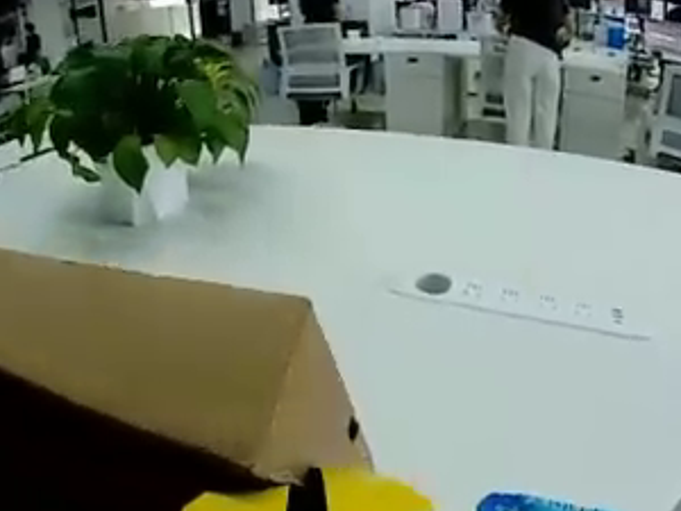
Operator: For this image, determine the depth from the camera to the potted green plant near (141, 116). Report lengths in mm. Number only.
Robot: 588
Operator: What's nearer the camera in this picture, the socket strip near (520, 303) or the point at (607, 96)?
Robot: socket strip near (520, 303)
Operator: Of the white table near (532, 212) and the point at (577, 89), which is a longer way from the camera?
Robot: point at (577, 89)
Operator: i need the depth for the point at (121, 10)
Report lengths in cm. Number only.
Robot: 532.8
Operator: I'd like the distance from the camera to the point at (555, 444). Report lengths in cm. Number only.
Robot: 32.3
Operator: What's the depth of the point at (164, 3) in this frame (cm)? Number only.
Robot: 554.6
